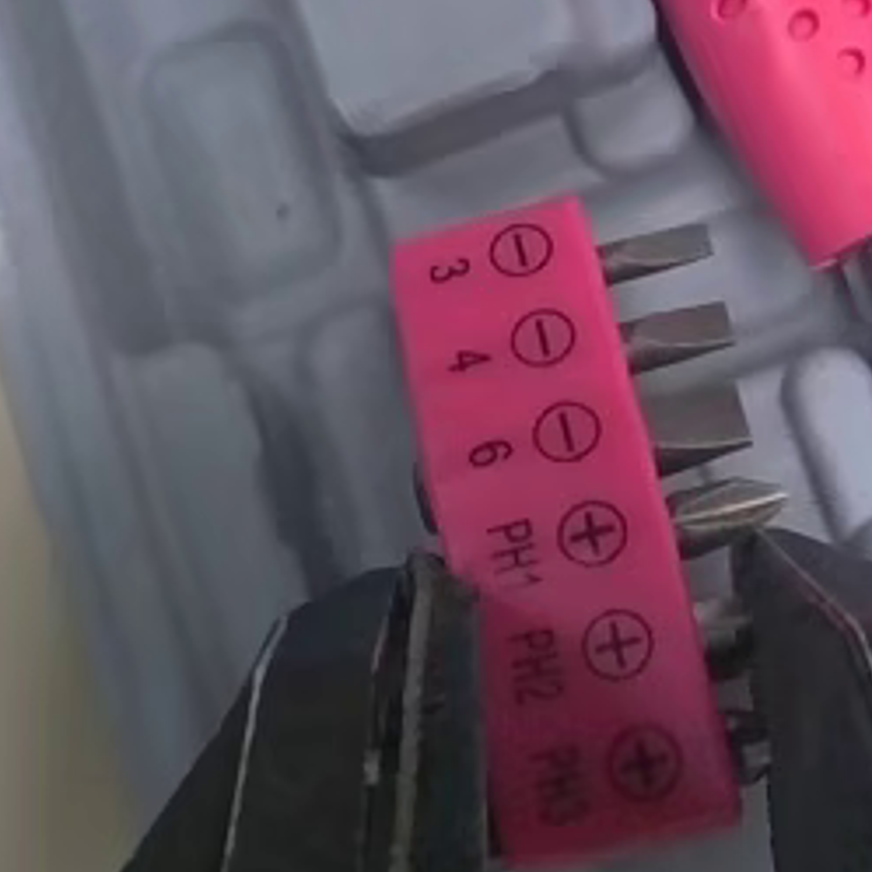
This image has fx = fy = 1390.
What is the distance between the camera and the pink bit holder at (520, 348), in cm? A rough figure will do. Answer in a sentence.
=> From the viewpoint of this photo, the pink bit holder at (520, 348) is 10 centimetres away.
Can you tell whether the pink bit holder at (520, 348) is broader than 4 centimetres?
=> No.
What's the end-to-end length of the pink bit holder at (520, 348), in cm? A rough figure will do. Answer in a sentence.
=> The true length of the pink bit holder at (520, 348), not its pixel size, is 5 centimetres.
